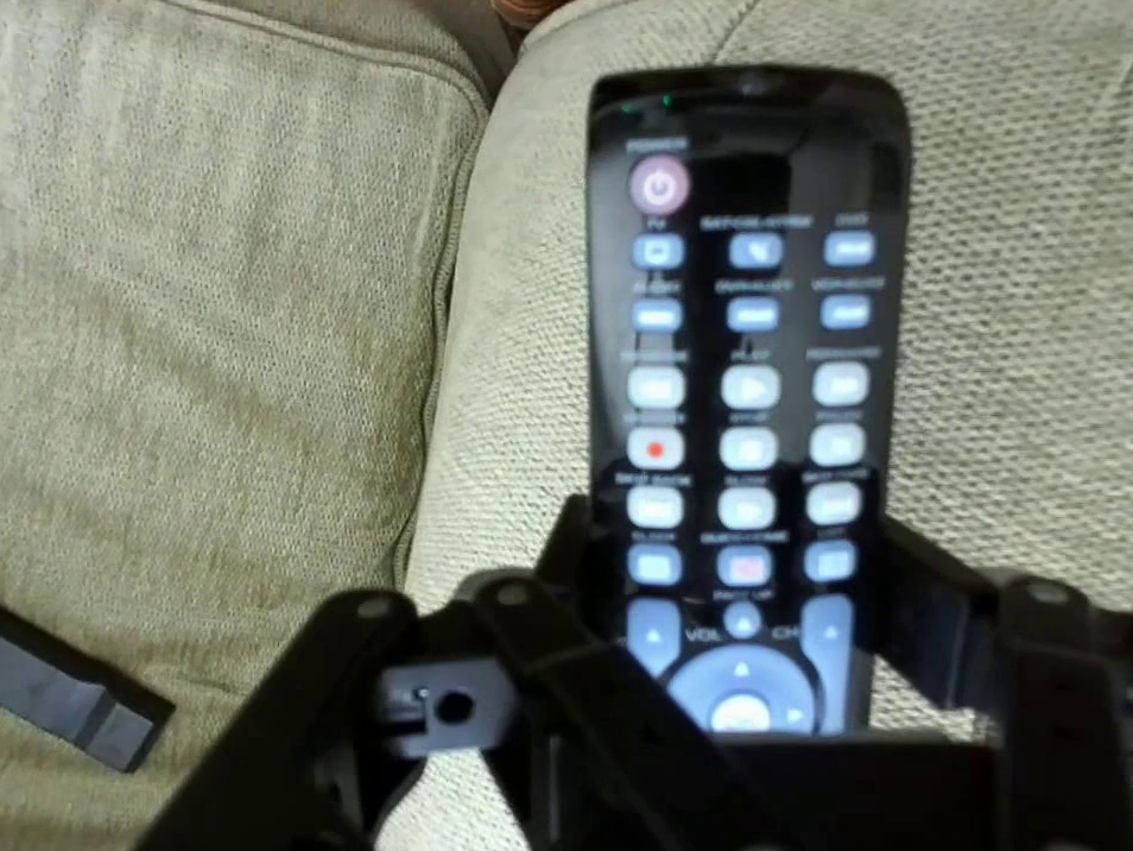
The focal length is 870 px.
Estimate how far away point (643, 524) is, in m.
0.14
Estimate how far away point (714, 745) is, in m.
0.09
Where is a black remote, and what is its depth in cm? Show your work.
Location: (749, 157)
Edge pixels: (590, 401), (891, 401)
Size in the image = 891 - 590 = 301 px
Physical size: about 4.8 cm
Depth = focal length * physical size / size in the image = 870 * 4.8 / 301 = 13.9 cm
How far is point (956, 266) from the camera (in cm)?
21.0
